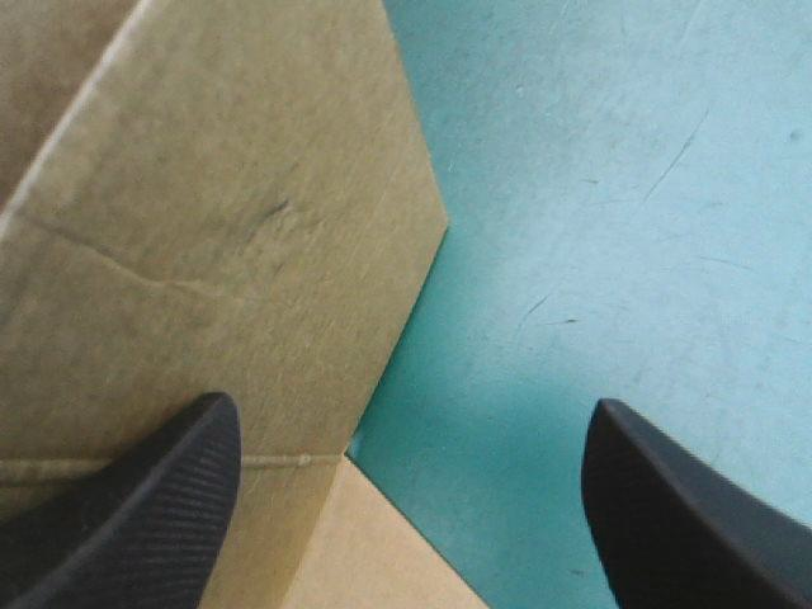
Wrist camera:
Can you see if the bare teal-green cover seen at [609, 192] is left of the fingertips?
no

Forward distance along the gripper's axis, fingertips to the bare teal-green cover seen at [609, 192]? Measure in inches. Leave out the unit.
5.4

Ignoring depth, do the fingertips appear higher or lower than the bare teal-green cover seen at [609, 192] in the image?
lower

